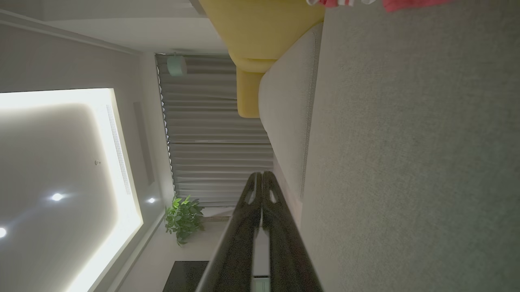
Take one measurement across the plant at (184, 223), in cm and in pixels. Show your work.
True size: about 74.5 cm
Edge pixels: (184, 198), (184, 243)
Size in the image = 243 - 198 = 45 px
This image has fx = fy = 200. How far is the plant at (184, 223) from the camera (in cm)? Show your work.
Depth = focal length * true size / size in the image = 200 * 74.5 / 45 = 331.1 cm
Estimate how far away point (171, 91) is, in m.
3.50
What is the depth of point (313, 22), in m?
0.57
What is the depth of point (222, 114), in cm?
366.6
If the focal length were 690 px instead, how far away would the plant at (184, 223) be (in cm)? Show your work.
Depth = focal length * true size / size in the image = 690 * 74.5 / 45 = 1142.3 cm
